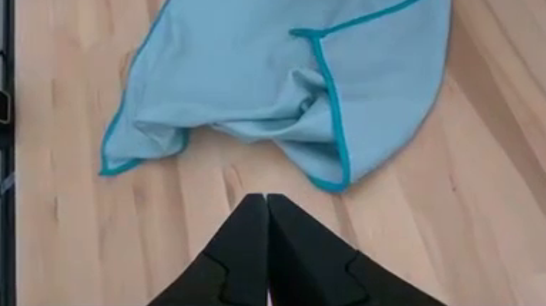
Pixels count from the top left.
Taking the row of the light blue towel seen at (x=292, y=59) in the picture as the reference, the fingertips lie below it.
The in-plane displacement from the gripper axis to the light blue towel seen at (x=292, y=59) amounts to 5.1 cm right and 3.2 cm down.
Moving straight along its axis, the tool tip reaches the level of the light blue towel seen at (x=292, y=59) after 32.8 cm.
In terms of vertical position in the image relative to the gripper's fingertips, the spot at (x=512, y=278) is further down.
